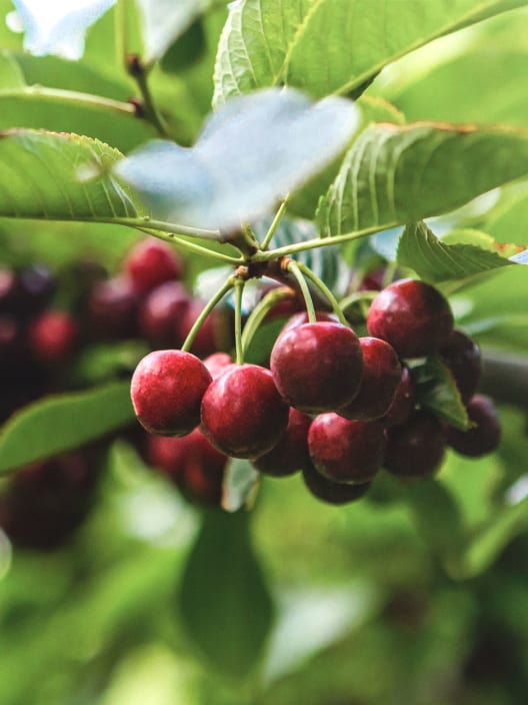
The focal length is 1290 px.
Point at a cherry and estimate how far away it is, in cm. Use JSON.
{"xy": [317, 366], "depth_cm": 30.8}
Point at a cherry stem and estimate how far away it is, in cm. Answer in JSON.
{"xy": [239, 319], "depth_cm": 33.4}
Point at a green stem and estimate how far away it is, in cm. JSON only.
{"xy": [315, 243], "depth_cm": 32.7}
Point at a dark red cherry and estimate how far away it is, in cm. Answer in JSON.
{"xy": [244, 412], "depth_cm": 32.1}
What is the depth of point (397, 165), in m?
0.296
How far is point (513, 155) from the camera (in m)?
0.283
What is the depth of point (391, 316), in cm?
34.9
